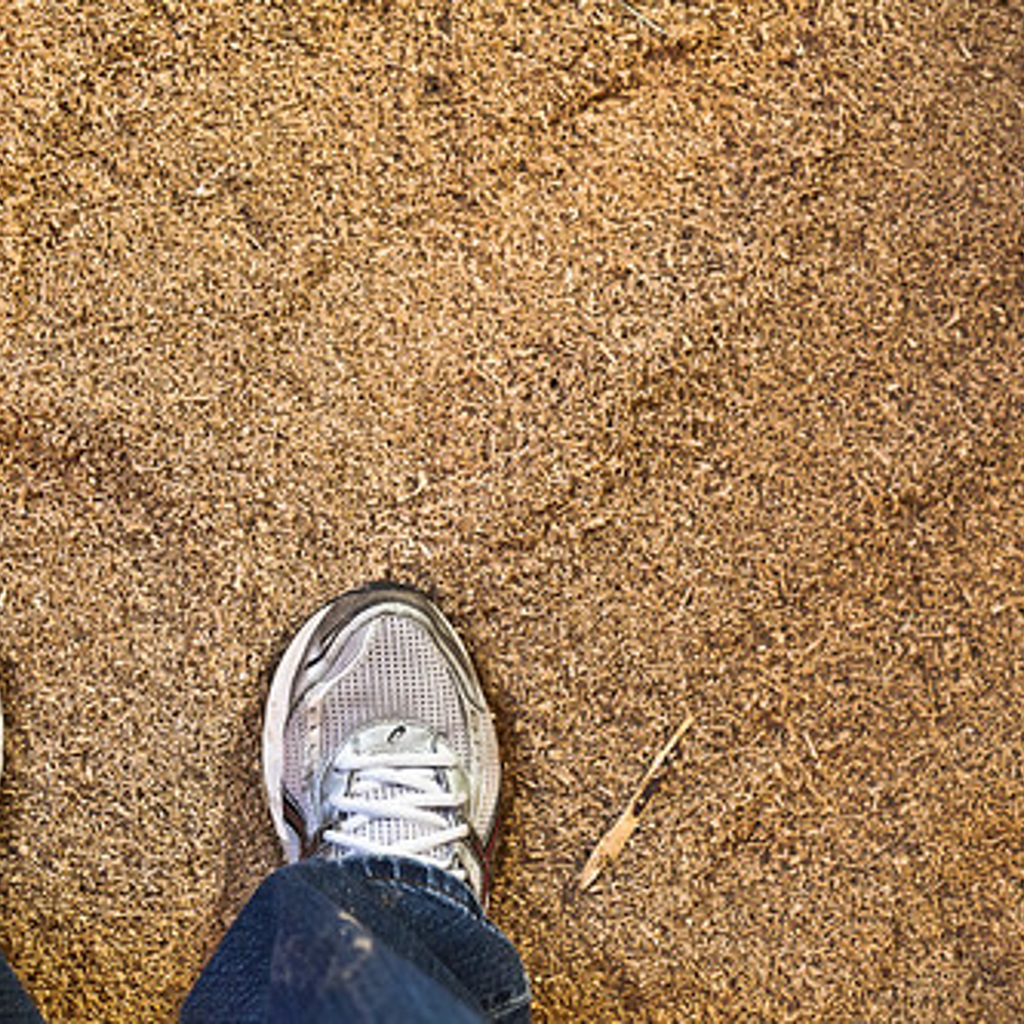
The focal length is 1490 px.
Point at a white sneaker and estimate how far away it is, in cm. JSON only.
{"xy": [382, 739], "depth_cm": 69.1}
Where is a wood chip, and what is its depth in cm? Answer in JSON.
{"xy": [628, 813], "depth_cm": 70.6}
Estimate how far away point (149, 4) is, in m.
0.689
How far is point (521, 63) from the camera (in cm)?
69.2
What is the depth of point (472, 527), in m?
0.698
